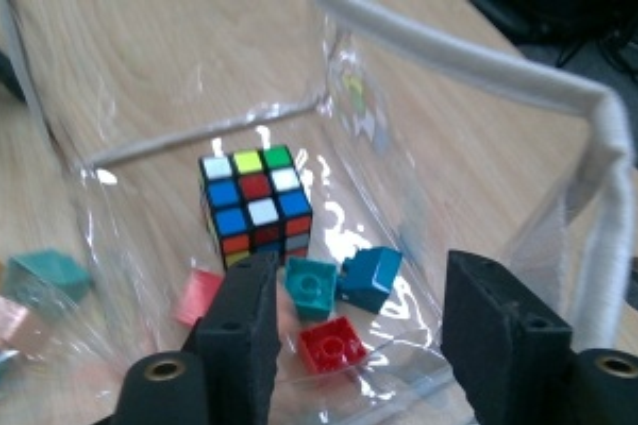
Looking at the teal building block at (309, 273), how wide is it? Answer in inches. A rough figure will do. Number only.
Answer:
1
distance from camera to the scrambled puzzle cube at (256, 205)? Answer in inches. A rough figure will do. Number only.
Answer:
10
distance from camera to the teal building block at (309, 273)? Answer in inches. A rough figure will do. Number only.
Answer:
11
